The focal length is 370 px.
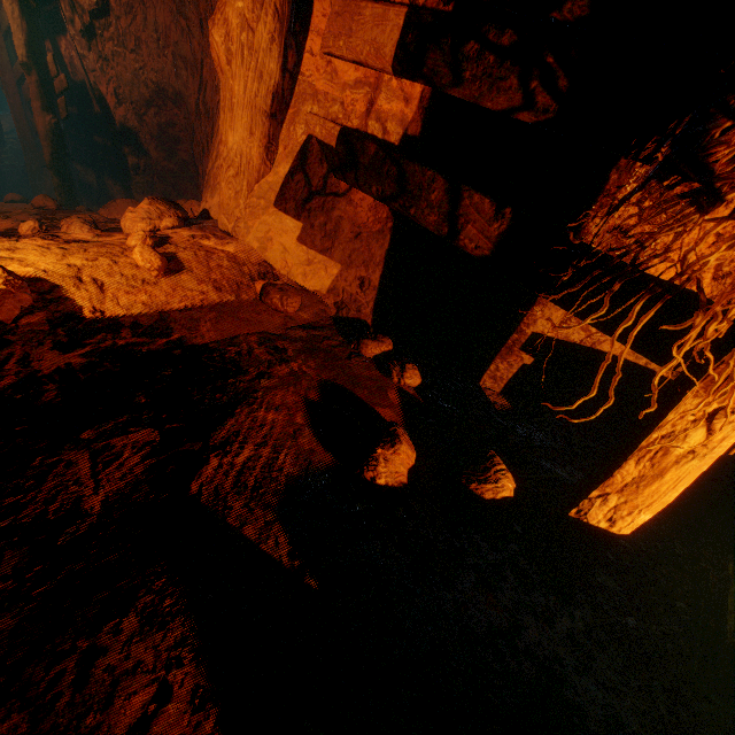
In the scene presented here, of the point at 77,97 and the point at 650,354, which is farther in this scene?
the point at 77,97

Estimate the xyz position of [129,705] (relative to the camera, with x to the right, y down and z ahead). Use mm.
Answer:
(-509, 722, 785)

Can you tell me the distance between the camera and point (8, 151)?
10258mm

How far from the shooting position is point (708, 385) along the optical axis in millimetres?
1035

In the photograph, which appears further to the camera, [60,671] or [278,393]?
[278,393]

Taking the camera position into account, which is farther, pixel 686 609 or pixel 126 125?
pixel 126 125

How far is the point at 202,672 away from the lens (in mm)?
859

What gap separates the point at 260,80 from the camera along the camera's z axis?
6.61 feet

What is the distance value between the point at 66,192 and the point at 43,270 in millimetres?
5528

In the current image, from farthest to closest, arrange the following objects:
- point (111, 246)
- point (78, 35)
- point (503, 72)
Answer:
point (78, 35), point (111, 246), point (503, 72)

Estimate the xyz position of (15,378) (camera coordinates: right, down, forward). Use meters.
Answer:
(-1.37, 0.04, 1.43)

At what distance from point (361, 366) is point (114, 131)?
6477 millimetres

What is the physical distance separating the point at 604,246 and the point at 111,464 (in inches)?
89.0

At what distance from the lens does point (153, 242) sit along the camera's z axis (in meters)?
2.11

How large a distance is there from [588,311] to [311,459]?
1244mm

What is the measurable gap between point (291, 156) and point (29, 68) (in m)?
5.82

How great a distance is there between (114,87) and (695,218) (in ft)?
23.0

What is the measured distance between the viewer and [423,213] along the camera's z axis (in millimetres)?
1800

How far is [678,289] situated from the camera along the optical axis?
2.91 feet

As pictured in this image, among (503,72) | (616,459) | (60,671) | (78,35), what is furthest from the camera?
(78,35)

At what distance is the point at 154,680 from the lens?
84cm

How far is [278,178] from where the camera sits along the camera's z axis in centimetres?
226

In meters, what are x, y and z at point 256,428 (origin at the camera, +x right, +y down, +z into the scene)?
(-0.48, 0.27, 1.59)
